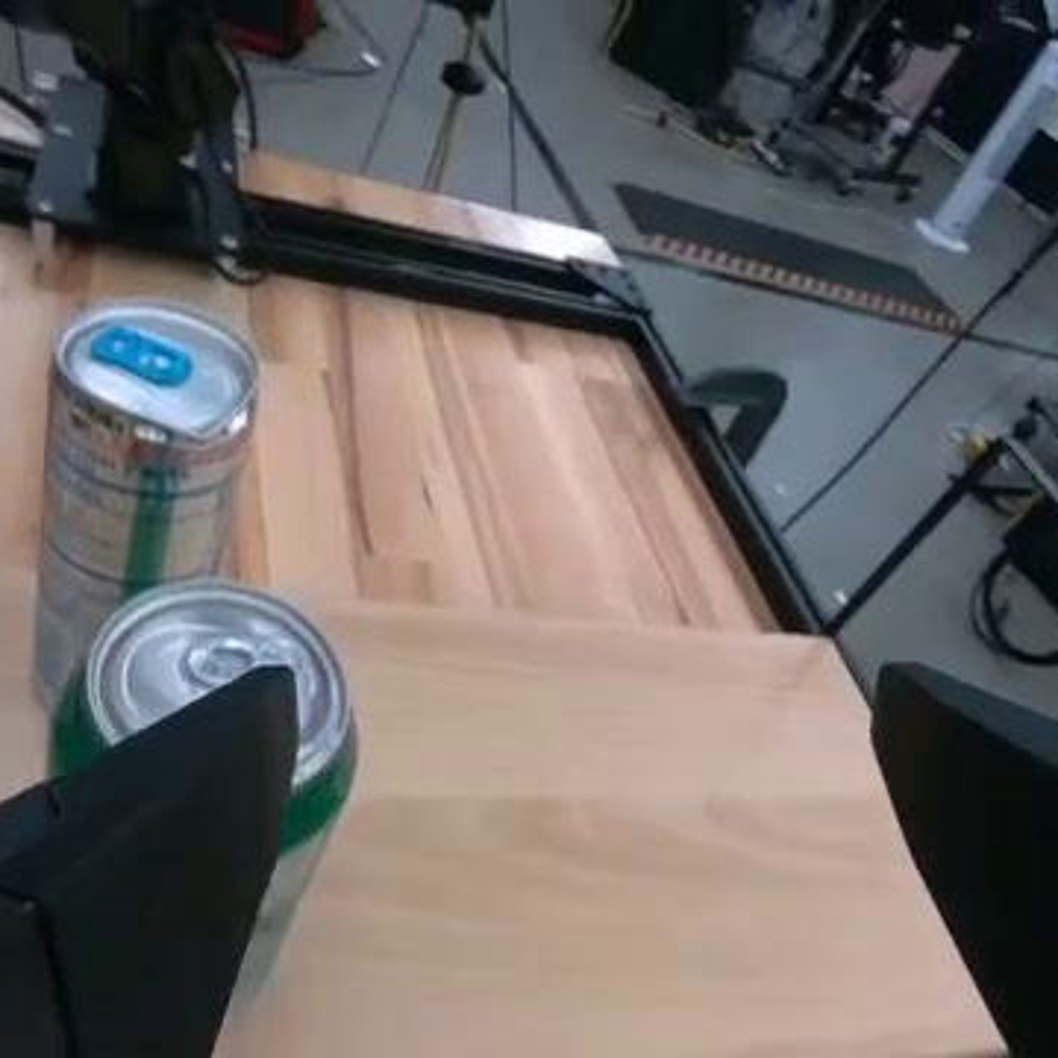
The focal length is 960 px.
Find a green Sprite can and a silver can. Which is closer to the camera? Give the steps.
Green Sprite can: pixel (198, 630), depth: about 20.4 cm
Silver can: pixel (157, 371), depth: about 24.7 cm
Compare the depths: 20.4 < 24.7
Closer to the camera: green Sprite can
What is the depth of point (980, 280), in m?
4.07
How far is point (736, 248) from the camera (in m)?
3.34
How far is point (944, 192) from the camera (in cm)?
459.3
